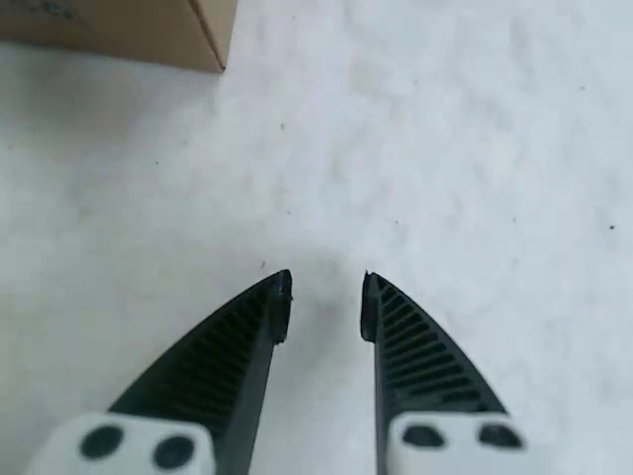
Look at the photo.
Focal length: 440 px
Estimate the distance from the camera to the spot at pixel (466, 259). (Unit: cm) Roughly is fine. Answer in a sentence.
The distance from the camera to the spot at pixel (466, 259) is 18 centimeters.

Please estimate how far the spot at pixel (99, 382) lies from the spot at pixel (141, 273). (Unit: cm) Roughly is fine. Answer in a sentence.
Measured point to point, the spot at pixel (99, 382) and the spot at pixel (141, 273) are 4 centimeters apart.

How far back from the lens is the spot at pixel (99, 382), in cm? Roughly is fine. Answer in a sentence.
The camera's distance to the spot at pixel (99, 382) comes out to 17 centimeters.

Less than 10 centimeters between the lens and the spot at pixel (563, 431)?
no

